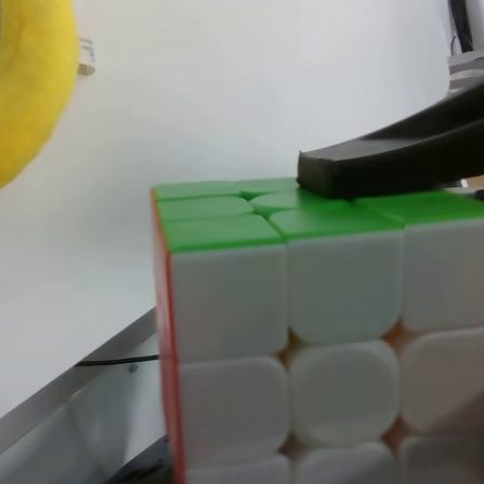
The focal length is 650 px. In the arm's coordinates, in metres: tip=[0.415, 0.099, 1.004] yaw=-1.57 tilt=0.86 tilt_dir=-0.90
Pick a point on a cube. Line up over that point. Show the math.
Cube: pixel (339, 353)
Where the gripper would land: (222, 410)
Gap right in the picture ≈ 0.007 m
Gap up in the picture ≈ 0.010 m
Picture right, in the arm's axes = (cos(yaw), sin(yaw)) = (cos(-1.57), sin(-1.57)) = (0.001, -1.000)
Picture up, in the arm's axes = (-sin(yaw), cos(yaw)) = (1.000, 0.001)
Move = gap right · picture right + gap up · picture up = 0.007 · (0.001, -1.000) + 0.010 · (1.000, 0.001) = (0.010, -0.007) m
Target = tip + move = (0.415, 0.099) + (0.010, -0.007) = (0.425, 0.092) m
Length of the move = √(0.010² + (-0.007)²) = 0.012 m
Lined up to begin with (within 0.02 m)? 0.012 < 0.02, so yes
